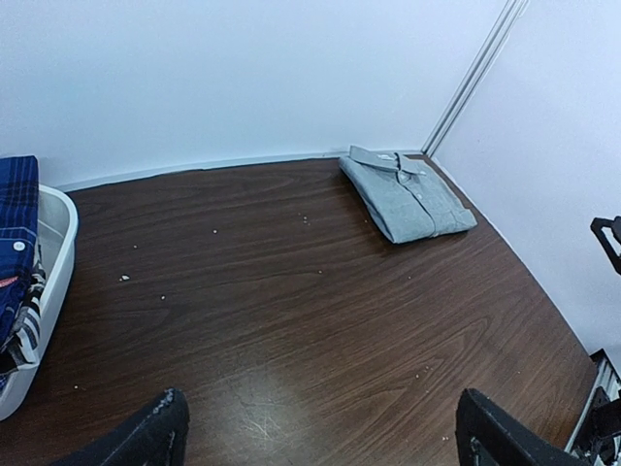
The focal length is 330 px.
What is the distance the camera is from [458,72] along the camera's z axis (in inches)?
26.52

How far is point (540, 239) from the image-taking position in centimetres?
64.7

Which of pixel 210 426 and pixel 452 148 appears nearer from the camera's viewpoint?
pixel 210 426

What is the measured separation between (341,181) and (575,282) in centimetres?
58.6

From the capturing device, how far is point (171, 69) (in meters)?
0.379

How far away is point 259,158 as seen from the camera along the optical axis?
581mm

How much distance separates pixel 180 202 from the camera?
1.461 ft

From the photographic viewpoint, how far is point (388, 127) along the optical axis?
2.351ft

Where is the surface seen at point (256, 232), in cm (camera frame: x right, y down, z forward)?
(-8.7, -1.5, 45.5)

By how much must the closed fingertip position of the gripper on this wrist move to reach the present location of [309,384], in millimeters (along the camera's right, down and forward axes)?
(-12, 103, 244)

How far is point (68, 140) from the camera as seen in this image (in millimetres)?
360

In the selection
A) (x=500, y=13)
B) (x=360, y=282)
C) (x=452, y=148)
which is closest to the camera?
(x=360, y=282)

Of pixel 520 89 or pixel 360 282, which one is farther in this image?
pixel 520 89

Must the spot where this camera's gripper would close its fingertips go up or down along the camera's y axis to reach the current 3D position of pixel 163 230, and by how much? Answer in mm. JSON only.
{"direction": "up", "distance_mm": 70}

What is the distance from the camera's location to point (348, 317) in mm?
413

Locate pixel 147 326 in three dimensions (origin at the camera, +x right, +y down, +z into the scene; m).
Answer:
(-0.187, 0.091, 0.316)

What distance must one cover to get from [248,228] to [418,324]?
0.278 meters

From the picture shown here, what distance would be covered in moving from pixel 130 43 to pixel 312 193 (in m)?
0.372

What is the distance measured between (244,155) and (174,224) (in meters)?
0.214

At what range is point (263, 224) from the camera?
469mm

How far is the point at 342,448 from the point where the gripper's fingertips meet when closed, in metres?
0.264

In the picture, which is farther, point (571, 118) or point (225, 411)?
point (571, 118)

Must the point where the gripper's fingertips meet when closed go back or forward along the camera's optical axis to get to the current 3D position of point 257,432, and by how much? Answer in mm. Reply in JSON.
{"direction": "forward", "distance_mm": 192}

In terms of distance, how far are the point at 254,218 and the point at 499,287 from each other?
0.465 m

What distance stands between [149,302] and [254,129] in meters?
0.345

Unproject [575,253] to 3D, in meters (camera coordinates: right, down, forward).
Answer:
(0.580, 0.024, 0.578)

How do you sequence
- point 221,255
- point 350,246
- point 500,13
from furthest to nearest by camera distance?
1. point 500,13
2. point 350,246
3. point 221,255
